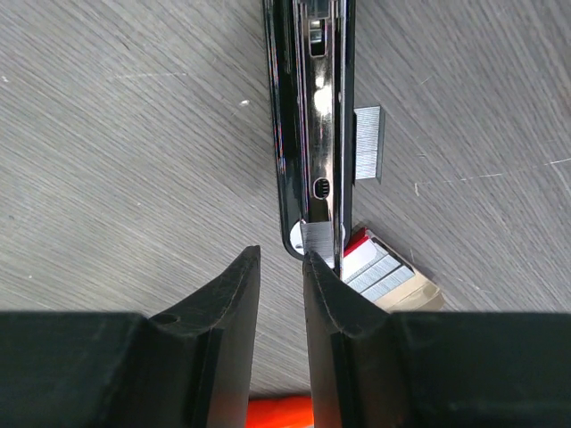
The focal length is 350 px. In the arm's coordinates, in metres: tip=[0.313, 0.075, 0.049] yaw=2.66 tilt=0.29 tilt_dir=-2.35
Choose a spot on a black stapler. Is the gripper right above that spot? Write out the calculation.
Black stapler: at (327, 142)
Where the gripper would land: (275, 209)
Error right in the picture ≈ 0.018 m
Error up in the picture ≈ 0.048 m
Picture right, in the arm's axes = (cos(yaw), sin(yaw)) = (cos(2.66), sin(2.66)) = (-0.886, 0.463)
Picture up, in the arm's axes = (-sin(yaw), cos(yaw)) = (-0.463, -0.886)
Move = error right × picture right + error up × picture up = 0.018 × (-0.886, 0.463) + 0.048 × (-0.463, -0.886) = (-0.038, -0.034) m
Target = tip + move = (0.313, 0.075) + (-0.038, -0.034) = (0.275, 0.041) m
Distance to move = √((-0.038)² + (-0.034)²) = 0.051 m
Lined up (within 0.02 m)? 0.051 ≥ 0.02, so no
